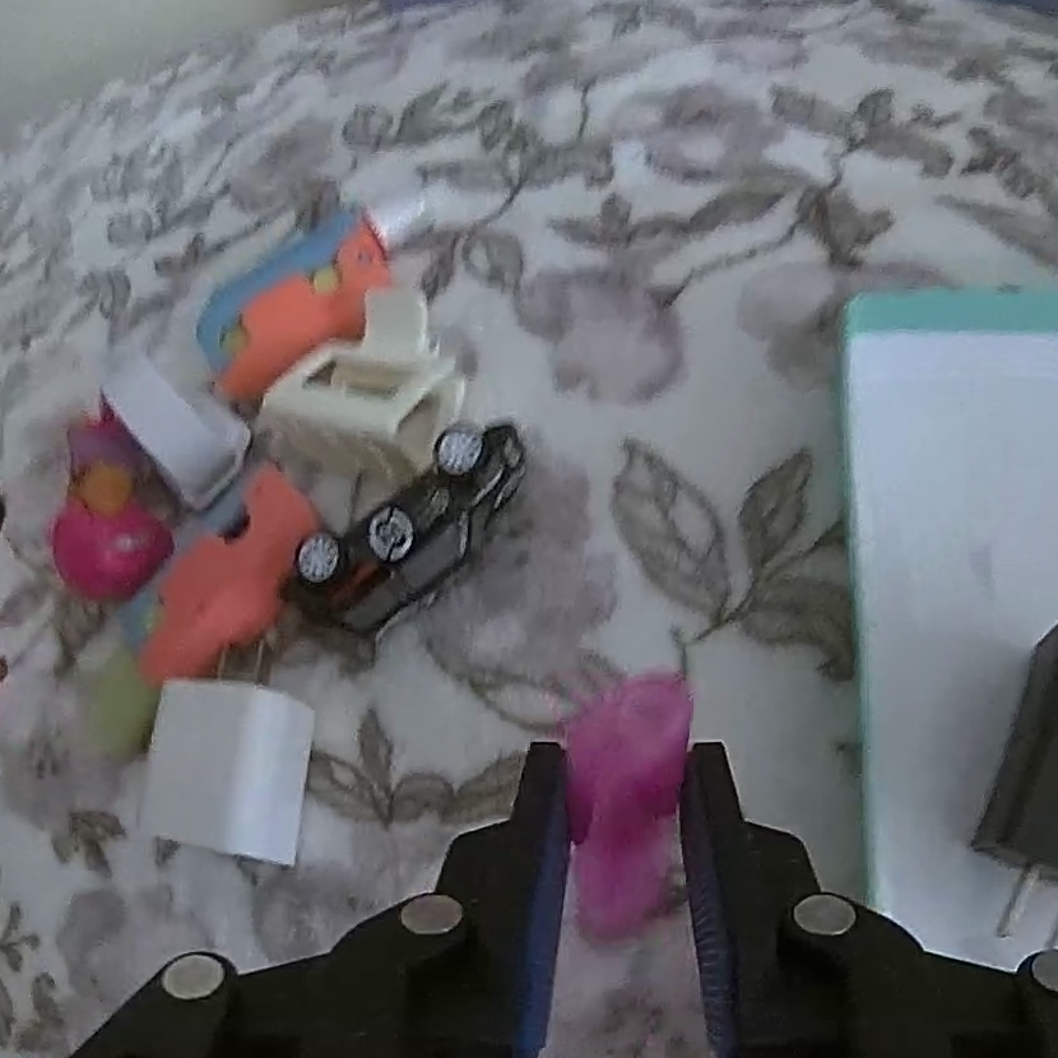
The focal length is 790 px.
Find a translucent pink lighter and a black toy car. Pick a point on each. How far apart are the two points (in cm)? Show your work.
Translucent pink lighter: at (631, 810), depth ≈ 11.5 cm
Black toy car: at (412, 542), depth ≈ 18.2 cm
Difference in the image plane ≈ 6.6 cm
Depth difference = 18.2 − 11.5 = 6.7 cm
Total distance = √(difference in the image plane² + depth difference²) = √(6.6² + 6.7²) = 9.4 cm
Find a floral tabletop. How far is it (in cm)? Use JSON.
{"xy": [985, 172], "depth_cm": 24.1}
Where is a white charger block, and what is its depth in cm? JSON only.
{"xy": [227, 771], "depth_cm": 16.5}
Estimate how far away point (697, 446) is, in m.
0.21
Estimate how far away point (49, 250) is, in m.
0.35
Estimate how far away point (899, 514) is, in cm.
18.9
